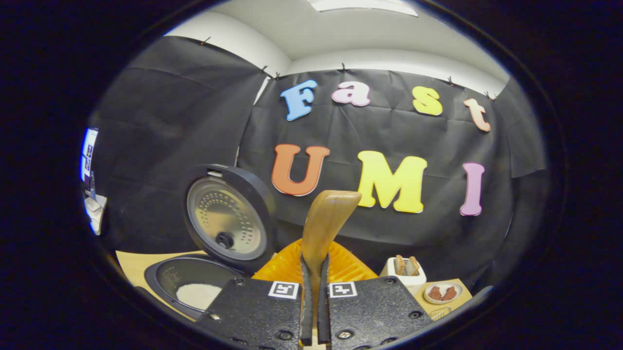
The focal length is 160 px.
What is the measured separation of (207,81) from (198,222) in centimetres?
98.4

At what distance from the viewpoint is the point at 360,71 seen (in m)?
0.812

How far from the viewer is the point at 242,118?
91.0 cm

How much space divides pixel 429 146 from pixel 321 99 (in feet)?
2.282

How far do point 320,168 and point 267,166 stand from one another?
0.295 m

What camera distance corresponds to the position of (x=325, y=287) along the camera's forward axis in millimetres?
63

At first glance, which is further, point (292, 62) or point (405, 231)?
point (292, 62)

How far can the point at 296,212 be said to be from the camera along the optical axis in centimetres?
75.7

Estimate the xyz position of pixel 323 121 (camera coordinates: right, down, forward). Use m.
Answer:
(0.068, -0.361, 0.825)

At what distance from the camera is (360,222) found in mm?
666

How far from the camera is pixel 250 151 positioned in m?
0.899

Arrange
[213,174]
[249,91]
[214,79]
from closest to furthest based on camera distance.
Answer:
[213,174]
[214,79]
[249,91]

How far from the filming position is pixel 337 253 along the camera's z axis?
10.4 centimetres

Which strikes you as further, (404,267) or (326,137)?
(326,137)

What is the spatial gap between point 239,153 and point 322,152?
1.756 ft

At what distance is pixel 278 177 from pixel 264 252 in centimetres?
62.3

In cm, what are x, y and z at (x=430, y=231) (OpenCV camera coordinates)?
(56.1, 28.4, 54.1)

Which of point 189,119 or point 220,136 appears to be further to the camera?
point 220,136

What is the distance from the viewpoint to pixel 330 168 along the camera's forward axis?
761mm

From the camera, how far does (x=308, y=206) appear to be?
2.459 ft

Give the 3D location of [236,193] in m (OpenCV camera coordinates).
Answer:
(-0.111, 0.025, 0.213)

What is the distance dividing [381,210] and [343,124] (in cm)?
53.9

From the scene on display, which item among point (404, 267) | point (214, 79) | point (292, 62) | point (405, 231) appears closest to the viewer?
point (404, 267)
